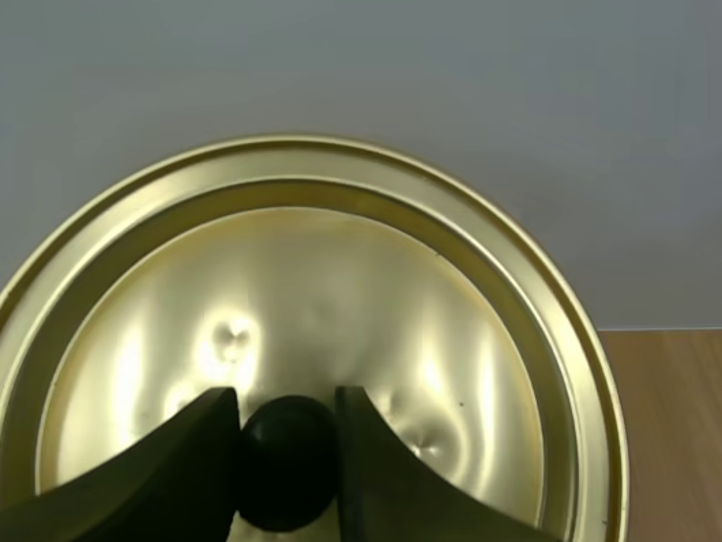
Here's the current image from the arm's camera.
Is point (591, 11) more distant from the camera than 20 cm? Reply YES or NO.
NO

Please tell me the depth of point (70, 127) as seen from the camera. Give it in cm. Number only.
20.9

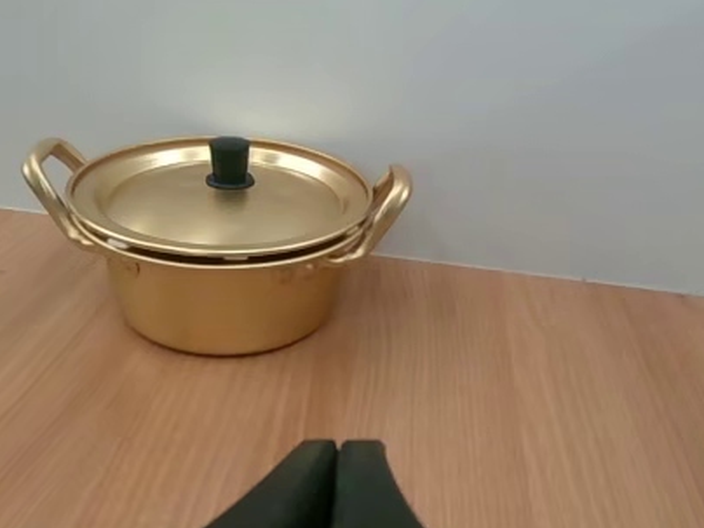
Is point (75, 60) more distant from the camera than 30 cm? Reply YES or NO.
YES

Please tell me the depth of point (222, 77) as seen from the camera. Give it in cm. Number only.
46.7

